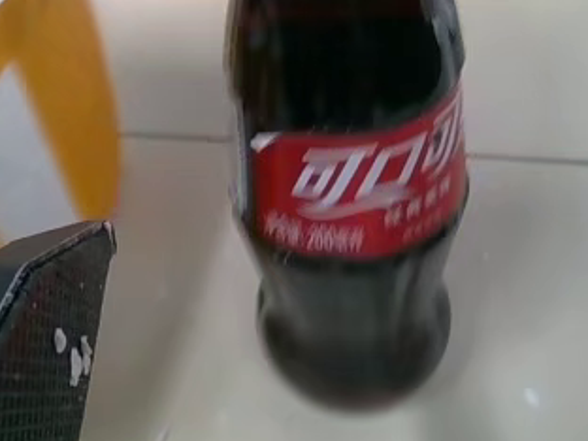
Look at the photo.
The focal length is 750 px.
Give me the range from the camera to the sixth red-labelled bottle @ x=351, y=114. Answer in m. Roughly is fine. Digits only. 0.14
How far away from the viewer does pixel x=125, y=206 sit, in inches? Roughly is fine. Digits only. 11
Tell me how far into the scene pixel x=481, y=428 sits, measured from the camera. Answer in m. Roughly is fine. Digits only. 0.21
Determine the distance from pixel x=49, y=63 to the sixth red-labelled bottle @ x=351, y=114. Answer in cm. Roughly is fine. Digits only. 11
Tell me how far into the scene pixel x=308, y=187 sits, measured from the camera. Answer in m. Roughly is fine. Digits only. 0.15
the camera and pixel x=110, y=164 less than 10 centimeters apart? no
